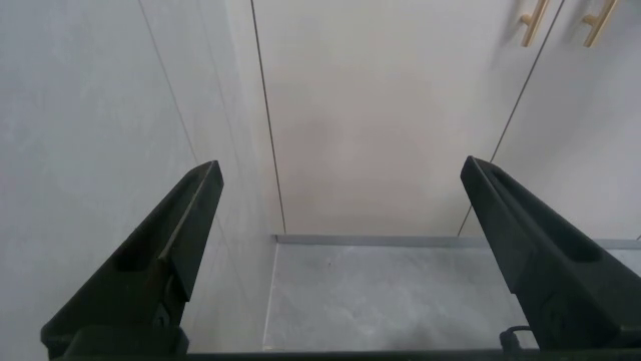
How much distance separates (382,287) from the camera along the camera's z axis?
771 mm

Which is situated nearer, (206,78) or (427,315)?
(206,78)

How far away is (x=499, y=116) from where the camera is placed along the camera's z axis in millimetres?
545

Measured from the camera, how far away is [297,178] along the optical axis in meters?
0.659

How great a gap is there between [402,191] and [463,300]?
0.310 metres

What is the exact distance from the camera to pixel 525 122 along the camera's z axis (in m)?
0.555

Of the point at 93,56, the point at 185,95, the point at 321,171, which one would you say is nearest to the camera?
the point at 93,56

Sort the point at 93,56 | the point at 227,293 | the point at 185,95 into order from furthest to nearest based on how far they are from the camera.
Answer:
the point at 227,293
the point at 185,95
the point at 93,56

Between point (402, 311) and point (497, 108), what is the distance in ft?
1.535

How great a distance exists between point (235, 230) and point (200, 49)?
25.3 cm

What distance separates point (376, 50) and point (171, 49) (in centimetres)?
29.8

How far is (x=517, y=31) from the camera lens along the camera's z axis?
448 mm

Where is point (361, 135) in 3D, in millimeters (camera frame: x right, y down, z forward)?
(73, -86, 582)

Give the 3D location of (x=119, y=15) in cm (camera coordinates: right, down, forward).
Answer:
(-12.8, -10.8, 20.6)

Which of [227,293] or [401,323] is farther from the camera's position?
[401,323]

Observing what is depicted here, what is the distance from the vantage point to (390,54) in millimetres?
477

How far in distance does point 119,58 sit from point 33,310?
0.151 meters

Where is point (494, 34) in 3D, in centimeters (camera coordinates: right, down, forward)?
(24.3, -20.8, 45.1)

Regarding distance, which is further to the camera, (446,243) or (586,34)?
(446,243)

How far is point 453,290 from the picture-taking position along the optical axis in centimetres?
76.4

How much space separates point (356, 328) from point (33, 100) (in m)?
0.693

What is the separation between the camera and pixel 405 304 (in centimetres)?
74.3

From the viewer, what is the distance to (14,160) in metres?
0.141
